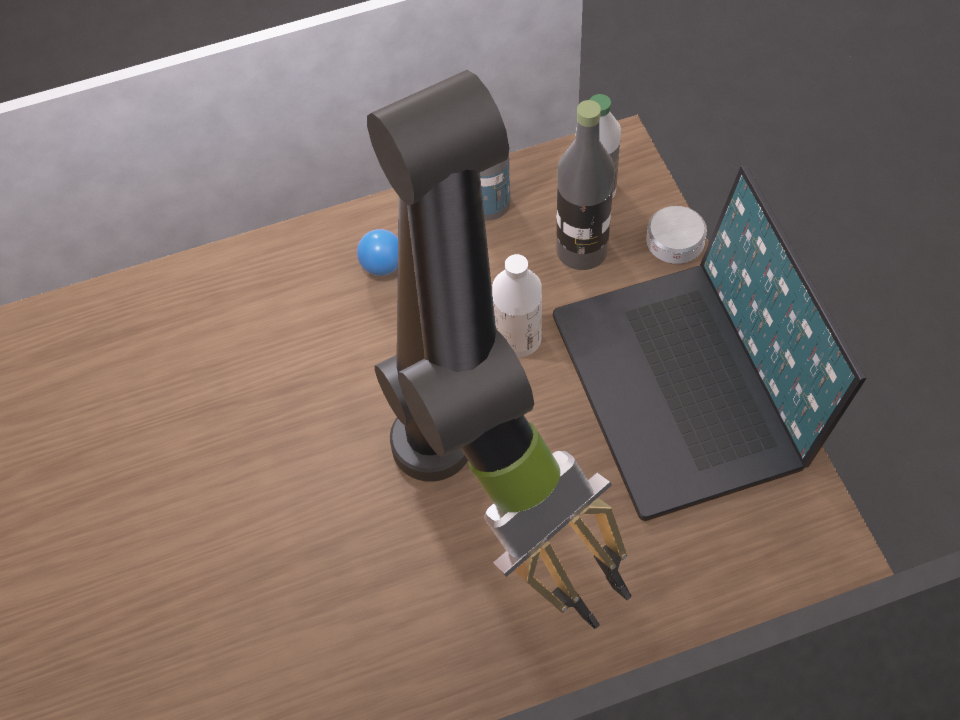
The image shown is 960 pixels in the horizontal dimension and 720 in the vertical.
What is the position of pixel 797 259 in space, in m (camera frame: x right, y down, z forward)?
(0.396, -0.125, 1.657)

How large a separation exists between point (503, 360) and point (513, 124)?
4.419ft

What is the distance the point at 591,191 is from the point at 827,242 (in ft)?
3.592

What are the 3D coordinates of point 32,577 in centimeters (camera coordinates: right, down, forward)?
(-57.5, 28.0, 170.9)

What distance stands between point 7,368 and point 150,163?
46.1cm

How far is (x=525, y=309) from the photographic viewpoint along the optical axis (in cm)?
175.4

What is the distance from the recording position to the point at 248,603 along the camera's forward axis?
1680mm

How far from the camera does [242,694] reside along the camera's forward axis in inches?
63.74

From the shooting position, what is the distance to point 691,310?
6.130ft

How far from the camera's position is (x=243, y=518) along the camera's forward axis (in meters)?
1.741

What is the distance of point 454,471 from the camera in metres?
1.752

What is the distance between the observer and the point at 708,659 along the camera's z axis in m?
1.036

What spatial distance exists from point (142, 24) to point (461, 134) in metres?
2.266

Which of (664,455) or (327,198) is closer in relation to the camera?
(664,455)

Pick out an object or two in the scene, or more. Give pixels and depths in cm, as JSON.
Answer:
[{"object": "bottle", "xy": [584, 194], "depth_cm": 177.8}, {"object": "laptop", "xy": [714, 366], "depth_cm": 182.0}]

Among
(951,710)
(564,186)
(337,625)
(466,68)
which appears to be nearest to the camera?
(951,710)

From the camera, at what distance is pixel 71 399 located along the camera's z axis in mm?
1845

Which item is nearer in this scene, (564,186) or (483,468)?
(483,468)
